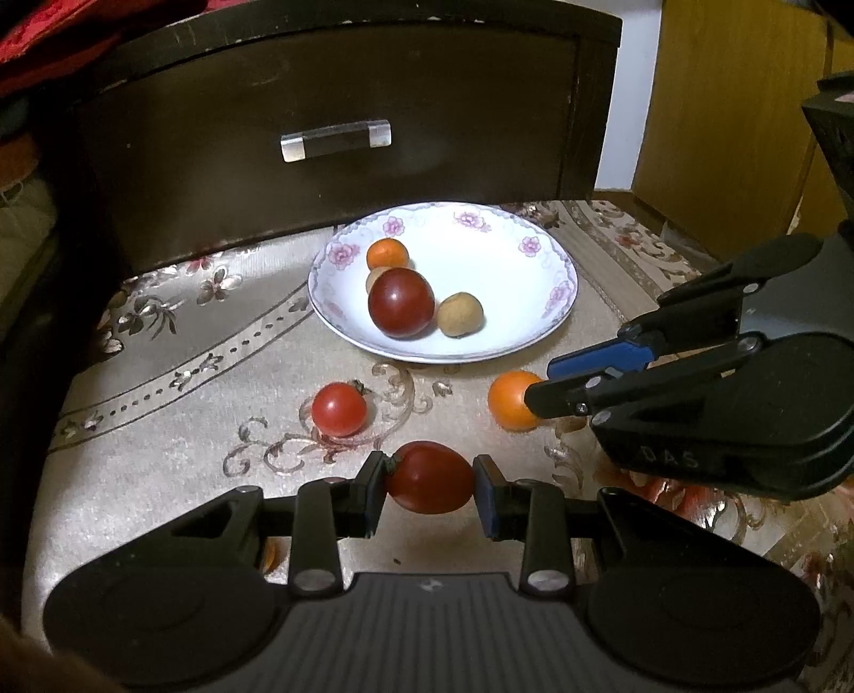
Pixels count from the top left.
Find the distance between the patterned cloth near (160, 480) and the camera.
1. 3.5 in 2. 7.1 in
2
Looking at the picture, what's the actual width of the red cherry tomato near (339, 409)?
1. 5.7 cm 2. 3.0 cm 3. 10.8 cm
2
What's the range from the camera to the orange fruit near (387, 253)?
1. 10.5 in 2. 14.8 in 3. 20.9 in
1
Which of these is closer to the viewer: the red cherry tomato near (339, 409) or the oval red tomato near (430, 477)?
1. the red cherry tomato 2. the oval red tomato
2
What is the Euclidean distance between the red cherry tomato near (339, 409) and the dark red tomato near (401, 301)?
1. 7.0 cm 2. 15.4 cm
1
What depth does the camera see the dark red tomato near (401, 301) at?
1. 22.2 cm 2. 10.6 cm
1
